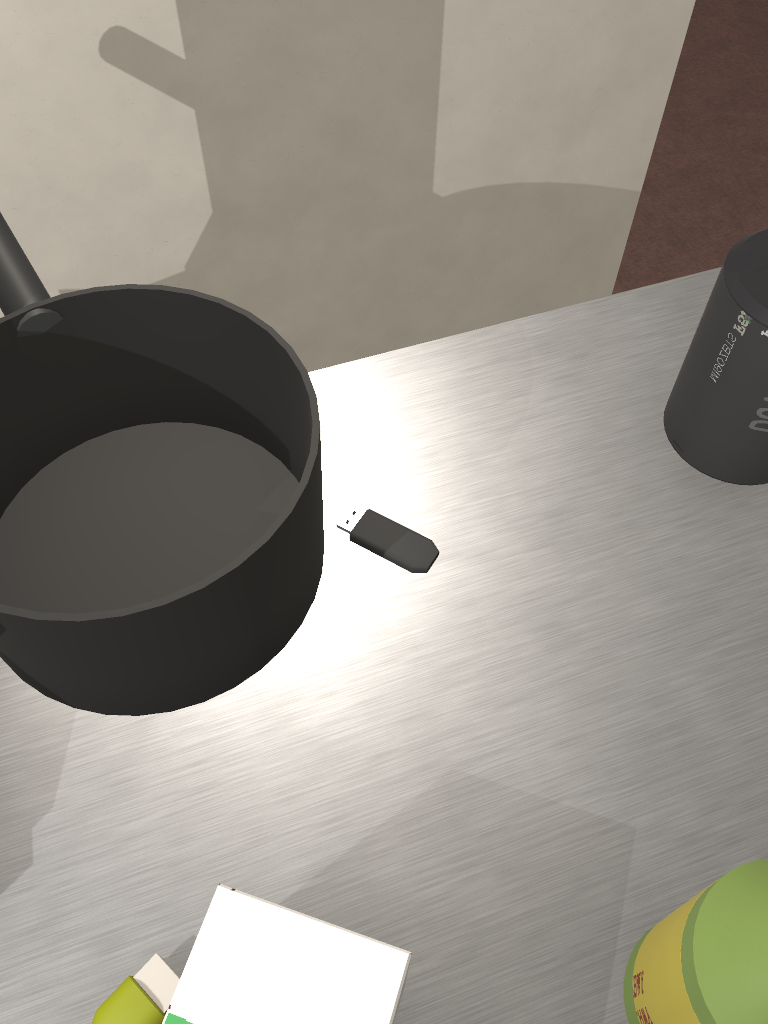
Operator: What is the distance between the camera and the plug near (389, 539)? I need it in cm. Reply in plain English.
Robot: Approximately 44.4 centimetres.
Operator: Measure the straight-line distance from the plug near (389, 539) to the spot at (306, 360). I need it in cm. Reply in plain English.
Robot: That's roughly 59.7 centimetres.
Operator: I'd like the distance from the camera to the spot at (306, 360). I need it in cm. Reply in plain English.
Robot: It's 100.7 centimetres away.
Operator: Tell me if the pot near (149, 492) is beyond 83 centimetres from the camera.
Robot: no
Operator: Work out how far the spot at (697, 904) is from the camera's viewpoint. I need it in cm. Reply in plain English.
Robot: The depth is 28.2 centimetres.
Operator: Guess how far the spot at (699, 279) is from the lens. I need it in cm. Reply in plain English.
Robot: 55.8 centimetres, roughly.
